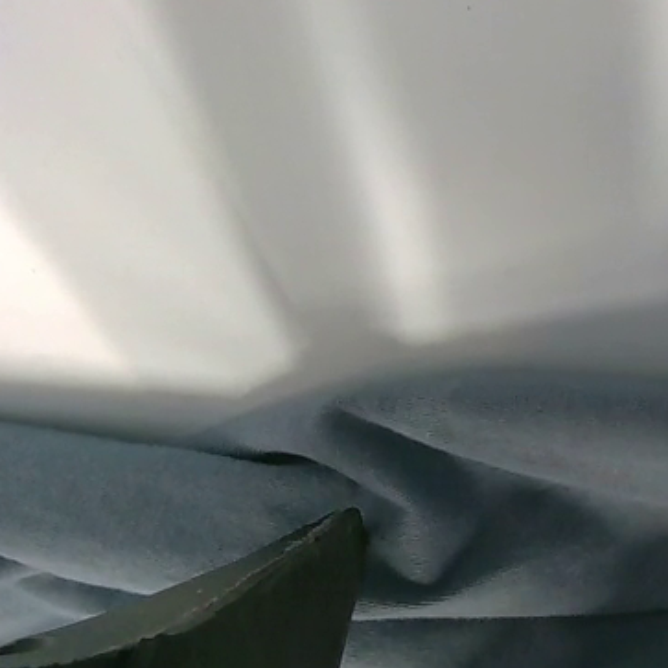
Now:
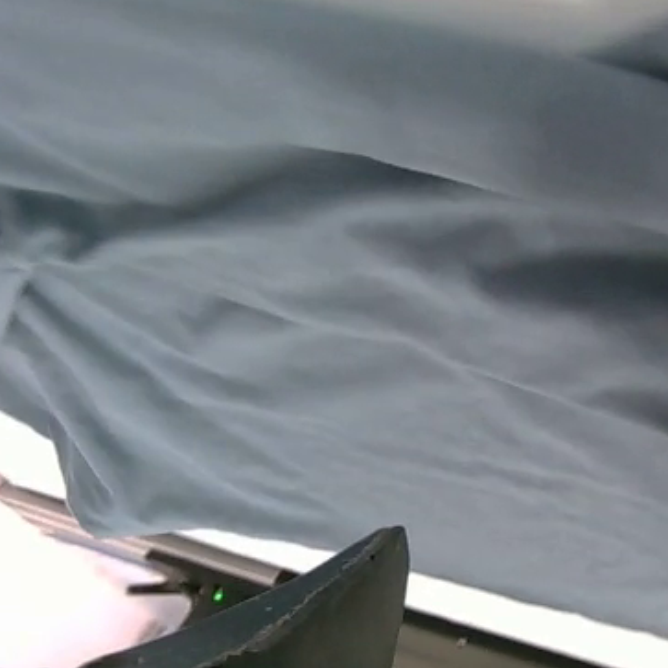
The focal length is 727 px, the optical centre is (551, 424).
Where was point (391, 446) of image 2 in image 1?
out of view
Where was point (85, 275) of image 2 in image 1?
out of view
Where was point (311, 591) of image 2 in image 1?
on the gripper
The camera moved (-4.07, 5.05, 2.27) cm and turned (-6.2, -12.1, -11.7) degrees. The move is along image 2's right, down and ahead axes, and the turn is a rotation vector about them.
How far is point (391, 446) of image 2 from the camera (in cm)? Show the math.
In image 1: out of view, so can't triangulate
Depth by eye ≈ 32.7 cm
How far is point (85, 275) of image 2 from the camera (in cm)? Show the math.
In image 1: out of view, so can't triangulate
Depth by eye ≈ 30.8 cm
